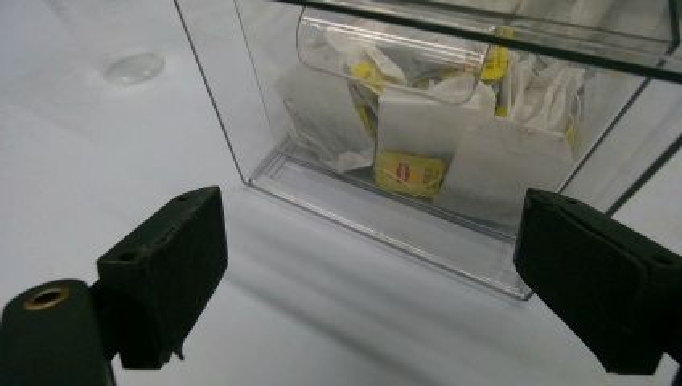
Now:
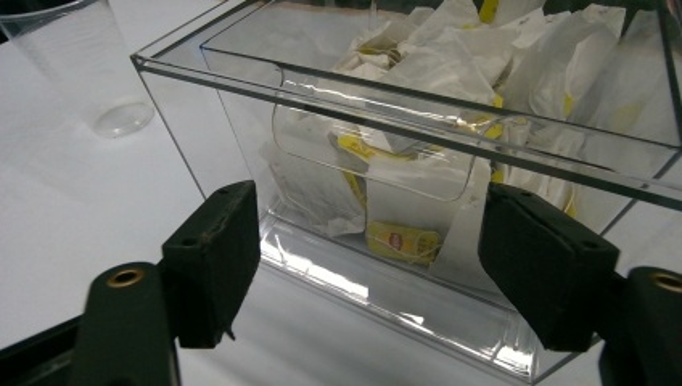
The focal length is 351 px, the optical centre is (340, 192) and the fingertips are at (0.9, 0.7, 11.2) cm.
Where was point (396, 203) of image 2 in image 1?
[406, 130]
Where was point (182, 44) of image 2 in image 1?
out of view
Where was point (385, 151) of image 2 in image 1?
[397, 80]
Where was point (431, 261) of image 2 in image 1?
[436, 193]
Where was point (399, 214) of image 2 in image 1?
[408, 142]
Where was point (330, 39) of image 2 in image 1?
out of view
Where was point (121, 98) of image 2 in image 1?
[131, 49]
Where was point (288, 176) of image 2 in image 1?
[301, 111]
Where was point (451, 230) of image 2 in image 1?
[456, 157]
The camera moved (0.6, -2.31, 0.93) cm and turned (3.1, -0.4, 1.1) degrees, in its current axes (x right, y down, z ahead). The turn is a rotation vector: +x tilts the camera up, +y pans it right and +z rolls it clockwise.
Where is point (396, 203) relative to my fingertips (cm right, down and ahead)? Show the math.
Same point in image 1: (406, 130)
Lens distortion: small
Without the rotation = (406, 130) rotated by (-3.1, 0.4, -1.1) degrees = (407, 148)
Parallax in y = 148 − 203 = -55 px
Pixels from centre = 148 − 192 = -44 px
Depth = (focal length × move down − pixels from centre × move ahead) ÷ parallax = (351 × (-2.31) − (-44) × 0.93) ÷ (-55) = (-810.81 − (-40.92)) ÷ (-55) = -769.89 ÷ (-55) = 14.0 cm
Right of the camera = (x − centre x) × depth ÷ focal length = (396 − 340) × 14.0 ÷ 351 = 2.2 cm
Down from the camera = (y − centre y) × depth ÷ focal length = (203 − 192) × 14.0 ÷ 351 = 0.4 cm
From the fingertips = (right, down, depth) − fingertips = (2.2, 0.4, 14.0) − (0.9, 0.7, 11.2) = (1.3, -0.3, 2.8) cm
Between the fingers? no
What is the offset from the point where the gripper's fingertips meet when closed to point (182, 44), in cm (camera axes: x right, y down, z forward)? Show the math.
Same point in image 1: out of view, so can't triangulate
Depth by eye ≈ 12.0 cm
Right of the camera = (x − centre x) × depth ÷ focal length = (182 − 340) × 12.0 ÷ 351 = -5.4 cm
Down from the camera = (y − centre y) × depth ÷ focal length = (44 − 192) × 12.0 ÷ 351 = -5.1 cm
From the fingertips = (right, down, depth) − fingertips = (-5.4, -5.1, 12.0) − (0.9, 0.7, 11.2) = (-6.3, -5.8, 0.8) cm
Between the fingers? no
